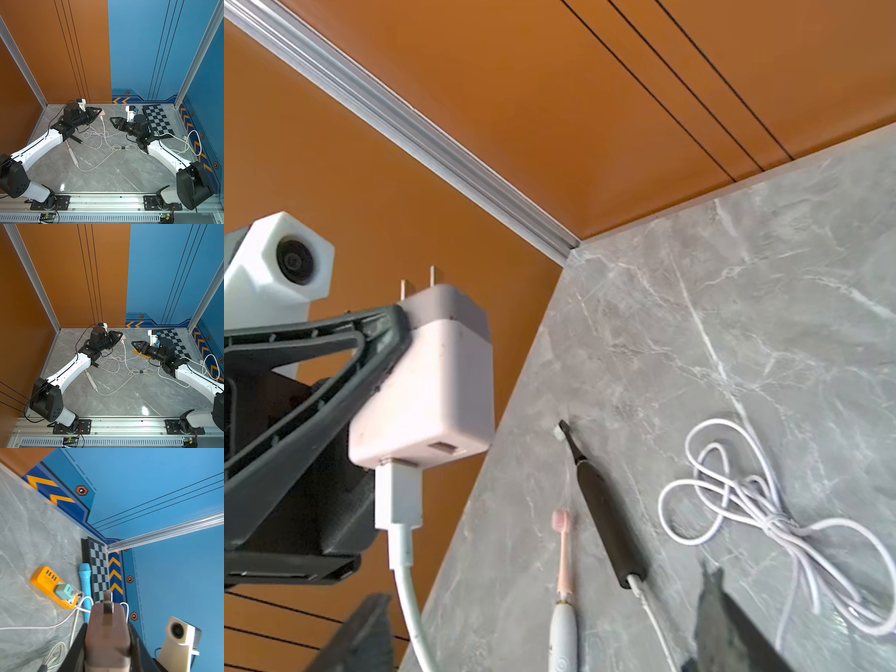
[request] From pixel column 798, row 619, how far is the charger at pixel column 446, row 379?
[reply] 28.9cm.
[request] Could you work out the distance between pixel column 386, row 250 and pixel column 418, row 369?
[reply] 62.6cm.
[request] Estimate the camera's range to the charger at pixel column 446, row 379.
[reply] 13.8cm.
[request] In this picture, how far from the camera is pixel column 307, row 151?
[reply] 66.7cm.
[request] Compared with pixel column 356, row 563, is pixel column 845, row 450 closer to the camera?
[reply] No.
